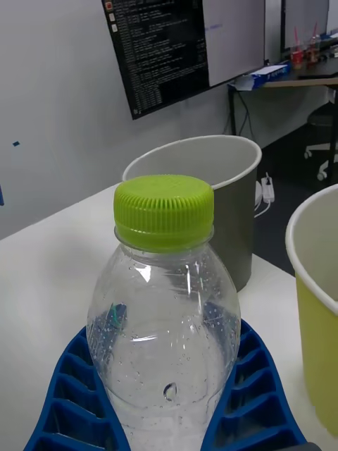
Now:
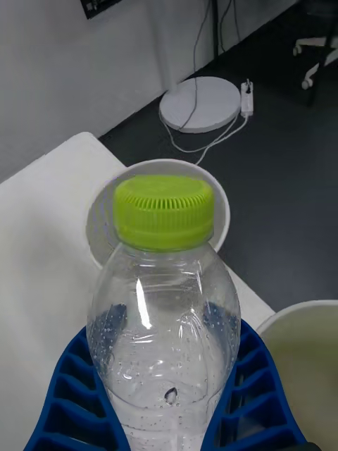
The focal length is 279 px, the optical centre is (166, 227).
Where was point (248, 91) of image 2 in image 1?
[268, 183]
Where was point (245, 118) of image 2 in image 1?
[268, 203]
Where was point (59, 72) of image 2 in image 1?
[104, 164]
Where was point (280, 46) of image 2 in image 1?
[292, 152]
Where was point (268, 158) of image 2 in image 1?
hidden
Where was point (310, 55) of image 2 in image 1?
[320, 157]
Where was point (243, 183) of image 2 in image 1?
[273, 256]
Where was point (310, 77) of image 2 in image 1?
[324, 170]
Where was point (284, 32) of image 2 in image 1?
[293, 144]
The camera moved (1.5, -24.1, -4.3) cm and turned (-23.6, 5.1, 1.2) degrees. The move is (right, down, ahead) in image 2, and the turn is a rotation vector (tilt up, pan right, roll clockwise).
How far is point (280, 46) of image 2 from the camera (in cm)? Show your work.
Same point in image 1: (292, 152)
Lens distortion: too large to triangulate
Depth ≈ 216.9 cm
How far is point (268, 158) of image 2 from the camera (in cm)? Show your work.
Same point in image 1: hidden, so can't triangulate
Depth ≈ 162.0 cm
